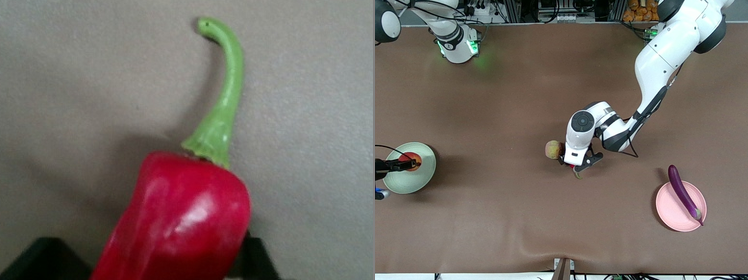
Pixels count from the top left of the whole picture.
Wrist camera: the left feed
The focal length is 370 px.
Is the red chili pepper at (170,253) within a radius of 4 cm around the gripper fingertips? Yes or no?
no
